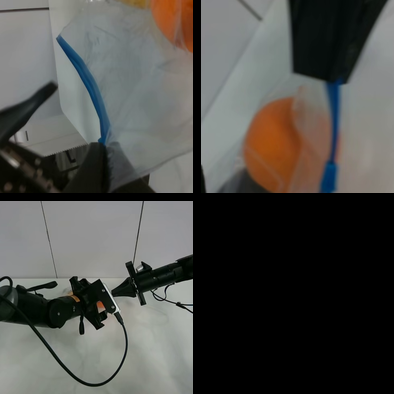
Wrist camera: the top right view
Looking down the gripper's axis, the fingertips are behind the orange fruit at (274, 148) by 11 centimeters.
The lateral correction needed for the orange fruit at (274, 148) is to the left.
